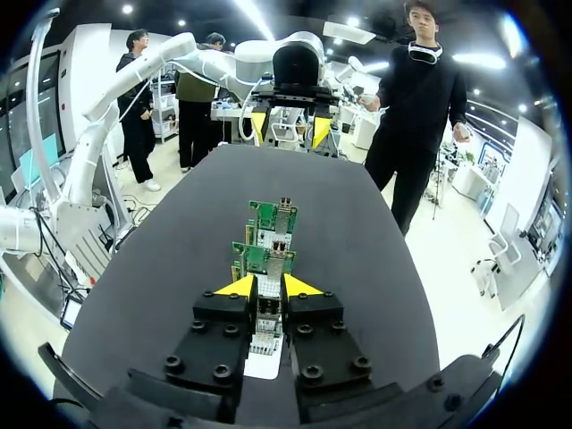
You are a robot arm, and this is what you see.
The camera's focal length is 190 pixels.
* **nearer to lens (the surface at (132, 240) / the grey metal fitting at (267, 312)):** the grey metal fitting at (267, 312)
